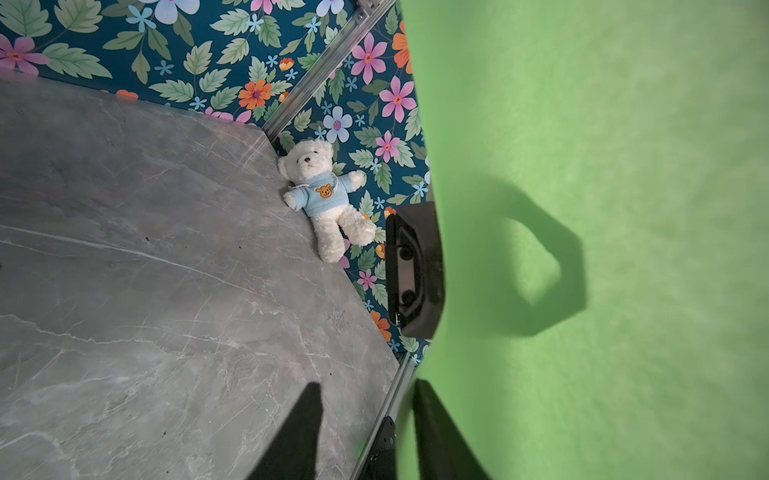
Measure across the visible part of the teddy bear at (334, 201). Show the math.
Real size ≈ 30.5 cm
Edges: (297, 143), (362, 245)
Size in pixels = √((362 − 297)² + (245 − 143)²) = 121 px
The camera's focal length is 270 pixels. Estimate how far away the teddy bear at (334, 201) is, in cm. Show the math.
Depth = focal length × real size ÷ size in pixels = 270 × 30.5 ÷ 121 = 68.1 cm
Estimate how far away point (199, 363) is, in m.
0.365
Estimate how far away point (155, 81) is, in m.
0.500
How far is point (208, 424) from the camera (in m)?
0.340
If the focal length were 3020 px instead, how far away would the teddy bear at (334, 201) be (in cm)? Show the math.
Depth = focal length × real size ÷ size in pixels = 3020 × 30.5 ÷ 121 = 761.2 cm
